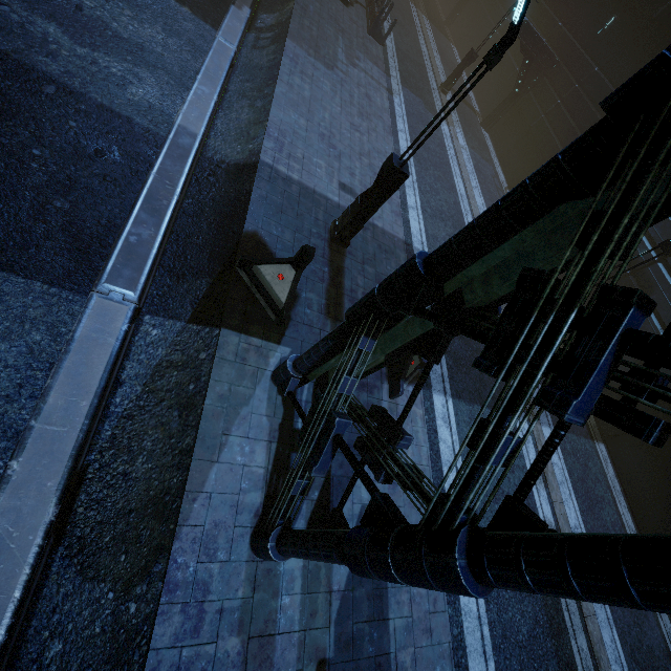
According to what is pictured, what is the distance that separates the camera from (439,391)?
28.4ft

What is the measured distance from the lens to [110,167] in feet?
24.1

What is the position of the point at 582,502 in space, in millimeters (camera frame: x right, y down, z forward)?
(7526, 5097, 10227)

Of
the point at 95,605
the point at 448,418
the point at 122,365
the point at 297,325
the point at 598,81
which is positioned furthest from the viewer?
the point at 598,81

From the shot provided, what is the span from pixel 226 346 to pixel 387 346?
2854mm

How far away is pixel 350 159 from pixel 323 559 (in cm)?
1121

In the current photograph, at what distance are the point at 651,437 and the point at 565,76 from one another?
83.4ft

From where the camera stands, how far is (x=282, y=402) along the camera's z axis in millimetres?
6066

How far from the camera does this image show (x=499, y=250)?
3111 mm

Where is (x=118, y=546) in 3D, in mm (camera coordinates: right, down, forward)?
(-2969, 2898, 4602)

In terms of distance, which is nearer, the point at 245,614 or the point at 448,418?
the point at 245,614

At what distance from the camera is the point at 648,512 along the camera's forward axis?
37.2 ft

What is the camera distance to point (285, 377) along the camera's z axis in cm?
577

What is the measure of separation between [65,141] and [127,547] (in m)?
7.91

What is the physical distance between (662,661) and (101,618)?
13.8m

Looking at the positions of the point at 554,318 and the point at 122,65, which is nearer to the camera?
the point at 554,318

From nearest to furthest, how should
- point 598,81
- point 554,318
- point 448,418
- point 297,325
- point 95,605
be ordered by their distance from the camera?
point 554,318 < point 95,605 < point 297,325 < point 448,418 < point 598,81

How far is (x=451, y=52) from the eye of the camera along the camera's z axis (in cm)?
2830

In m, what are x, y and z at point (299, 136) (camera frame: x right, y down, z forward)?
(-1.08, -5.93, 10.02)

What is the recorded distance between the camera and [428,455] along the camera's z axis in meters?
7.50

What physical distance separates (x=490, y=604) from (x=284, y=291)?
7.49m

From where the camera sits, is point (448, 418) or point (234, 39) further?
point (234, 39)

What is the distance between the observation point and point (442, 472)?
7539 millimetres
